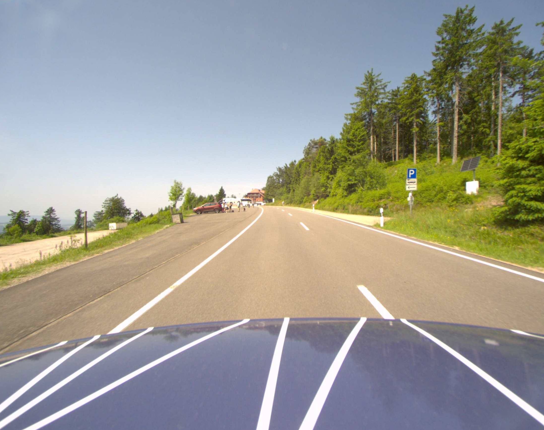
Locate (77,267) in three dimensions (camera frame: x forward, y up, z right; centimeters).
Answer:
(774, -164, -614)

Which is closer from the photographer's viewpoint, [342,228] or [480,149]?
[342,228]

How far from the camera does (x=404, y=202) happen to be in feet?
68.7

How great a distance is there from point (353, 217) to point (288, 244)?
49.4 feet

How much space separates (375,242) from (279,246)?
3873mm

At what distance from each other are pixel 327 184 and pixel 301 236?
3613cm

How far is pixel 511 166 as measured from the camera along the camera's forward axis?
7.25 meters

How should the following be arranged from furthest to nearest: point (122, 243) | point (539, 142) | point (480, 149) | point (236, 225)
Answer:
point (480, 149) → point (236, 225) → point (122, 243) → point (539, 142)

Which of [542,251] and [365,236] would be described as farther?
[365,236]

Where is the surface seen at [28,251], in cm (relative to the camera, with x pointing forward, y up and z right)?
(4362, -622, -4291)

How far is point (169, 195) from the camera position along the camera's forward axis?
29.9 m

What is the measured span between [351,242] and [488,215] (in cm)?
644

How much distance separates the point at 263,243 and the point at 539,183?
9513 mm

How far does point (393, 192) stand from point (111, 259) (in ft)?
84.9

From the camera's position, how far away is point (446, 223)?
10.4 m

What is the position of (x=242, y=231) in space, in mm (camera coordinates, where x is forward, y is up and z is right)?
(12940, -914, -1615)

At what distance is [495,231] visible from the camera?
8.21 metres

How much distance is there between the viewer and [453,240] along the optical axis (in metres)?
8.47

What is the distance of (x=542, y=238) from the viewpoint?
633cm

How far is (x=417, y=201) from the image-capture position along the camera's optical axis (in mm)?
20010

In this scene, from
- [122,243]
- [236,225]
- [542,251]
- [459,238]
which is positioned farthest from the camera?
[236,225]

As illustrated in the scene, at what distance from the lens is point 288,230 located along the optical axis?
12776mm

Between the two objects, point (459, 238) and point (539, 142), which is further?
point (459, 238)
